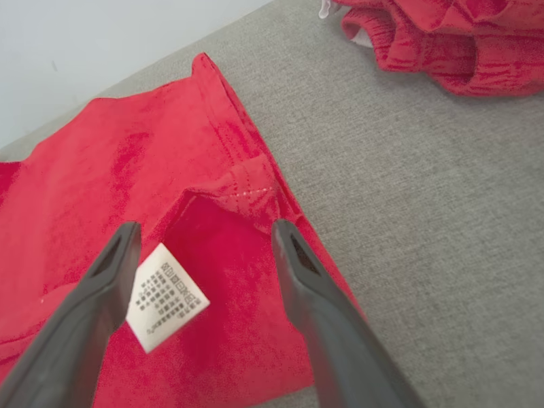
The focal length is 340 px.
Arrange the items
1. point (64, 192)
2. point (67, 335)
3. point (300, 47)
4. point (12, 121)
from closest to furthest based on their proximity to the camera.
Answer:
point (67, 335) < point (64, 192) < point (300, 47) < point (12, 121)

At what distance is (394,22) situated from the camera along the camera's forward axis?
178 mm

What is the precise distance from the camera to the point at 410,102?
180mm

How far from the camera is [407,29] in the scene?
0.527ft

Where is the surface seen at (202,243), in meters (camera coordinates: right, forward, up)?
(-0.032, 0.151, -0.018)

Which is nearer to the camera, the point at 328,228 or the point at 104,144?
the point at 328,228

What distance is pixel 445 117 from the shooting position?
170 mm

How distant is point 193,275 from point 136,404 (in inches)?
2.20

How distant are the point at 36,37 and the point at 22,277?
15.40 inches

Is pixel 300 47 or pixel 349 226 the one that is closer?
pixel 349 226

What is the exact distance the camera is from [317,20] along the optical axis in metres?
0.25

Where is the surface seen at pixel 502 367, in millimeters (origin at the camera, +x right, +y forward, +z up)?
(71, 115, -51)

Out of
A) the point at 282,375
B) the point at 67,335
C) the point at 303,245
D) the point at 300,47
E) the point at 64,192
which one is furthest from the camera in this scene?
the point at 300,47

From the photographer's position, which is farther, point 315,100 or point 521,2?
point 315,100

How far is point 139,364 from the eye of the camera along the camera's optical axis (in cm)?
13.6

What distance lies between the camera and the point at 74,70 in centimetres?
44.6

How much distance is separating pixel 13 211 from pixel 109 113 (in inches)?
3.92

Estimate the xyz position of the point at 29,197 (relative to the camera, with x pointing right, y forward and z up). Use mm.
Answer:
(-175, 218, 4)

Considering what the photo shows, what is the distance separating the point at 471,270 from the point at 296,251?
7.4 centimetres

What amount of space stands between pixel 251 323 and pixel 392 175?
8.9 centimetres

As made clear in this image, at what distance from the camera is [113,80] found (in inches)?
18.65

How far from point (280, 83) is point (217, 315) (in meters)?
0.15

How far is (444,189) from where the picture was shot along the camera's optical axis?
150mm
